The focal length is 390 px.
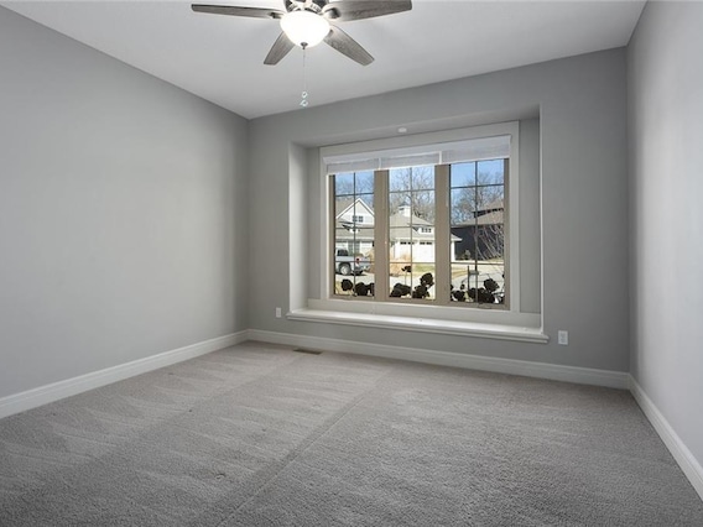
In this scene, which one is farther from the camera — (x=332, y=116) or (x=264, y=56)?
(x=332, y=116)

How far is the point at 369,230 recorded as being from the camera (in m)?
4.70

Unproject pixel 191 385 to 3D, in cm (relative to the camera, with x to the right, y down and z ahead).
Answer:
(-132, 100, 322)

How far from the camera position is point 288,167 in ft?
15.1

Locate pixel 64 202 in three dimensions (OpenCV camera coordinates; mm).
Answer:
(-2162, -462, 2956)

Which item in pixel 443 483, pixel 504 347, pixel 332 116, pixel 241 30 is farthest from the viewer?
pixel 332 116

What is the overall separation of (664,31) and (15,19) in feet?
13.5

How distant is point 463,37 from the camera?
2.98m

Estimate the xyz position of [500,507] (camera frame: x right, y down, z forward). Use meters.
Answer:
(0.64, 1.05, 1.68)

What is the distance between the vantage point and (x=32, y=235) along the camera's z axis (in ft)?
9.08

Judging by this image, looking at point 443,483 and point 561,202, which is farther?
point 561,202

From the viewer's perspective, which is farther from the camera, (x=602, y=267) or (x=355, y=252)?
(x=355, y=252)

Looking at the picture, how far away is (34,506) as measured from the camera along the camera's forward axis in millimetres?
1701

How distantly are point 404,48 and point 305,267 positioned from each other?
2680mm

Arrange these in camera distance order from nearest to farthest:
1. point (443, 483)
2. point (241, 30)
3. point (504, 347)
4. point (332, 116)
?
point (443, 483) < point (241, 30) < point (504, 347) < point (332, 116)

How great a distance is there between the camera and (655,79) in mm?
2387

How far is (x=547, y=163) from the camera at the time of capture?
3339 millimetres

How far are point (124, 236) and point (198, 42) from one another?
1.72 meters

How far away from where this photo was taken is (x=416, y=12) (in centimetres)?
267

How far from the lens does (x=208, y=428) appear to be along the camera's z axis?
2434mm

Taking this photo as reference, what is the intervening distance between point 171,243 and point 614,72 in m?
4.15

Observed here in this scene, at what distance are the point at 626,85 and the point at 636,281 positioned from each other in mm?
1540

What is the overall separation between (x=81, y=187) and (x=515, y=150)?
3.82 m
